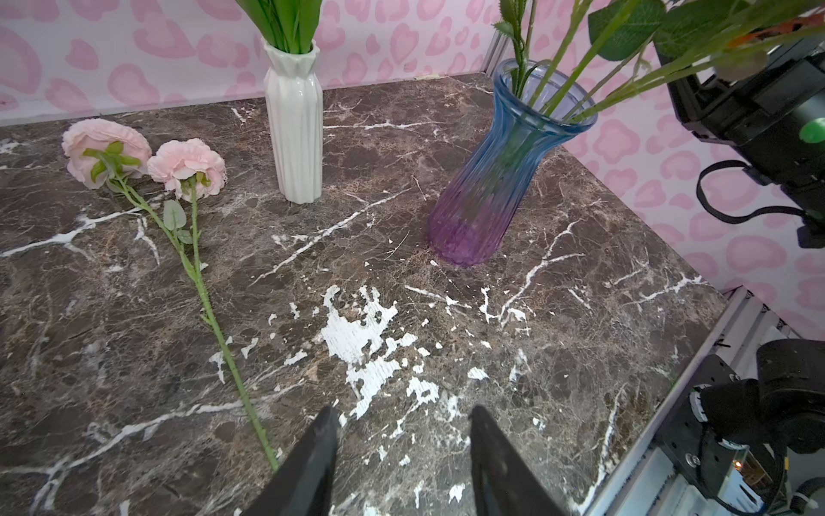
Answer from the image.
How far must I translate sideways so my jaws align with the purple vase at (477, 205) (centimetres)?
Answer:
right: 8.5 cm
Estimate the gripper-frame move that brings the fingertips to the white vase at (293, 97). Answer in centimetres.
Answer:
left: 11.1 cm, then up: 9.0 cm, then forward: 26.7 cm
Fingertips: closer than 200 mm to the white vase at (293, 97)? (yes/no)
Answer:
no
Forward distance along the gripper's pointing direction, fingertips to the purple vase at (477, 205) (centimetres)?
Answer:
26.1 cm
